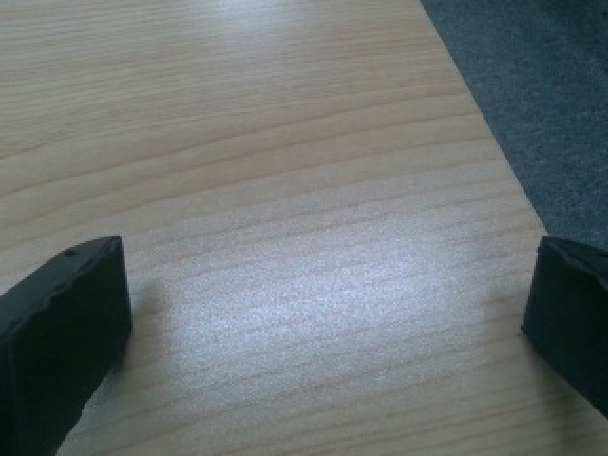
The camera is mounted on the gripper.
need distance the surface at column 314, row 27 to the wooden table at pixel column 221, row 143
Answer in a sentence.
The surface at column 314, row 27 and the wooden table at pixel column 221, row 143 sit about 0.059 metres from each other.

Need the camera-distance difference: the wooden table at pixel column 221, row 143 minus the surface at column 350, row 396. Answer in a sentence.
The difference in camera distance, the wooden table at pixel column 221, row 143 minus the surface at column 350, row 396, is 0.030 metres.

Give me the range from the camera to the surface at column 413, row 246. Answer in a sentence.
The surface at column 413, row 246 appears at a camera distance of 0.110 metres.

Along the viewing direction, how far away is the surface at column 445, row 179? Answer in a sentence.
The surface at column 445, row 179 sits 0.119 metres from the camera.

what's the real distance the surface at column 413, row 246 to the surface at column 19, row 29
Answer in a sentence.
A straight line from the surface at column 413, row 246 to the surface at column 19, row 29 would be 0.153 metres long.

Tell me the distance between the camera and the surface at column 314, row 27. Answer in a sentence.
As far as I can tell, the surface at column 314, row 27 is 0.146 metres from the camera.

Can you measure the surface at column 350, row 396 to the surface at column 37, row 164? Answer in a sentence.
Between the surface at column 350, row 396 and the surface at column 37, row 164, the distance is 0.108 metres.

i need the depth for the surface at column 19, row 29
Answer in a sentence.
The distance between the lens and the surface at column 19, row 29 is 0.142 metres.

